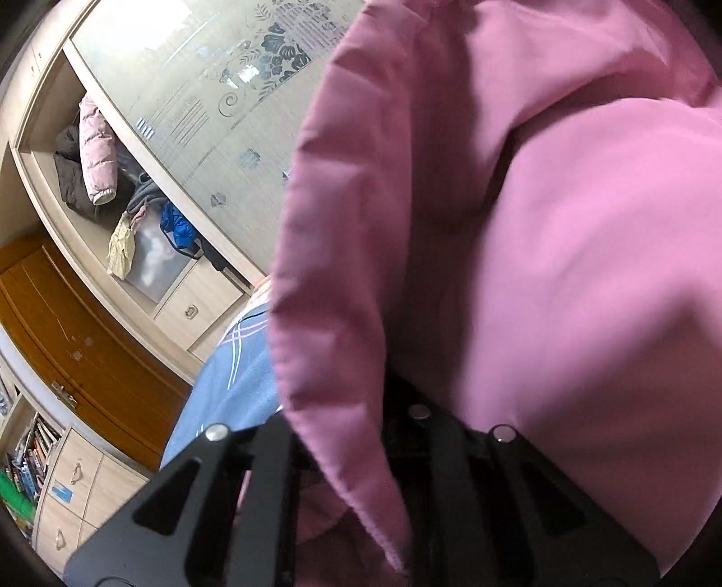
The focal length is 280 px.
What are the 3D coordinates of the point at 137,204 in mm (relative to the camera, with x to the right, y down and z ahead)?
(-779, -289, 701)

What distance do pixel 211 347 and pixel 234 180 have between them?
0.671 metres

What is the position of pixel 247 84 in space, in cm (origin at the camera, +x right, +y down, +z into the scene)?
(-29.9, -53.1, 53.9)

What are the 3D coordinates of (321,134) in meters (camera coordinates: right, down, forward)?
(-0.010, -0.038, 0.060)

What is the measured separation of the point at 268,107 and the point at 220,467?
765 millimetres

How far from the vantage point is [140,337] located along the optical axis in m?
0.824

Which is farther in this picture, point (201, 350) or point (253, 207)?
point (201, 350)

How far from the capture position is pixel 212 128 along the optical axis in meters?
0.582

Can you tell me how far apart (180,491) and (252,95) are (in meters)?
0.790

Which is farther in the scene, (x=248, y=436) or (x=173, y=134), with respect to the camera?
(x=173, y=134)

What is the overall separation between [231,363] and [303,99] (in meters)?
0.635

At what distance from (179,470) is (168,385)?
2089 millimetres

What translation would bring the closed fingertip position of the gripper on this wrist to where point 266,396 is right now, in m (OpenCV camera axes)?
(-0.099, 0.078, 0.131)

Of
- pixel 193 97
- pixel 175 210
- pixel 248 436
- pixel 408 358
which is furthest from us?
pixel 175 210

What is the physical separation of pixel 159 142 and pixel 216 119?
7.90 inches

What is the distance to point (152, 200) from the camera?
0.696 meters

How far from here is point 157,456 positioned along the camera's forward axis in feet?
3.535

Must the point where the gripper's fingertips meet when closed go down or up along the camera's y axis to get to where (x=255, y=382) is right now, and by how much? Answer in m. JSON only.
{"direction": "down", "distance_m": 0.080}

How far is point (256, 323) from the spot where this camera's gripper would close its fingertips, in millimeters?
379

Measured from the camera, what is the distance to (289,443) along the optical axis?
0.061 meters

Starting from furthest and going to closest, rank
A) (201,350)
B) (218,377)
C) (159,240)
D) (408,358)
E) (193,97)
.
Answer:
(201,350) > (159,240) > (193,97) > (218,377) > (408,358)

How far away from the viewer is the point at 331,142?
0.203ft

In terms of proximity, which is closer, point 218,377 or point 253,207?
point 218,377

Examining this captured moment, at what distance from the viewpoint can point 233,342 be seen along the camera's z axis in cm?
46.7

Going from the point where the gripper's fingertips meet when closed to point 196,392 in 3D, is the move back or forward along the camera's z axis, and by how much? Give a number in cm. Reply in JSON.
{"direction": "forward", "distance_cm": 30.0}

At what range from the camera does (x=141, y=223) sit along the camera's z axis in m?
0.727

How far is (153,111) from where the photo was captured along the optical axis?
0.510 m
